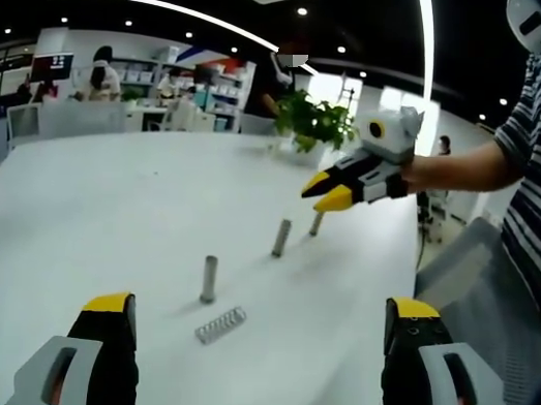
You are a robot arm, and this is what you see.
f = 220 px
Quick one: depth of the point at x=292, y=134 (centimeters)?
around 89.3 cm
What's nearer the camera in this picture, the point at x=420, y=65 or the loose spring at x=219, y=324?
the loose spring at x=219, y=324
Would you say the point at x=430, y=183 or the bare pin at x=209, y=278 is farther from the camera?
the point at x=430, y=183
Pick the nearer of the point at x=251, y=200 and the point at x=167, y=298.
the point at x=167, y=298
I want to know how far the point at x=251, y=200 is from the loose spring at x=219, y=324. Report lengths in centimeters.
around 31.7 cm
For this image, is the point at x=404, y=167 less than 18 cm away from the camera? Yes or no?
no
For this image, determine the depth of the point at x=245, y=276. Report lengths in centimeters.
around 26.1 cm
